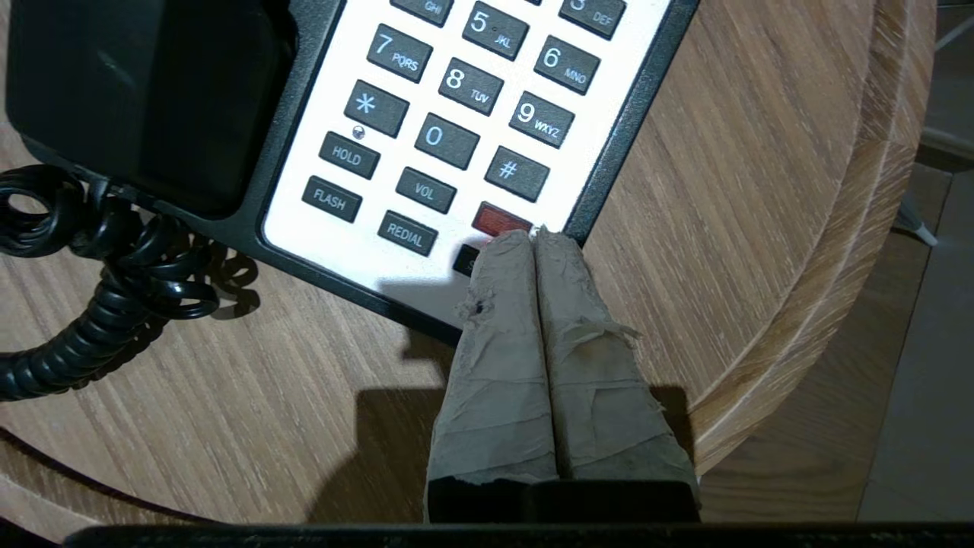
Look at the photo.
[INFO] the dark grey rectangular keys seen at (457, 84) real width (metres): 0.010
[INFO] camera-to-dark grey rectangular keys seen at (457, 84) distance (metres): 0.127
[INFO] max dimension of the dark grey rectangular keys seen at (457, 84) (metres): 0.014
